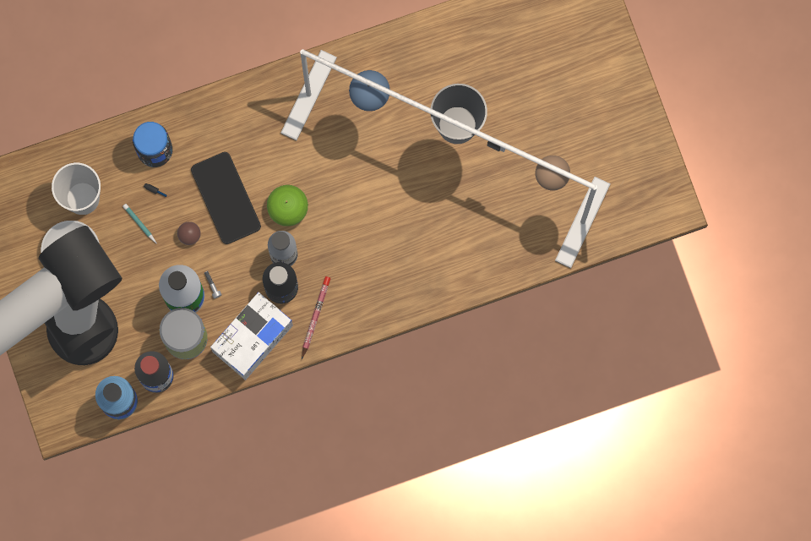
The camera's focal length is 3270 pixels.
Can you measure the bottle at pixel (154, 372) to the phone at pixel (225, 198)? I need it in m. -> 0.4m.
Judging from the image, how far is the surface at (567, 240) from the surface at (53, 489)? I need it in m. -> 1.4m.
Compute the depth of the bottle at pixel (154, 372) in camera coordinates. I need it in m. -> 5.4m.
Which is the more faraway one, the surface at (53, 489) or the box at pixel (252, 336)? -> The surface at (53, 489).
Is it the surface at (162, 502) or the surface at (31, 225) that's closer to the camera? -> The surface at (31, 225).
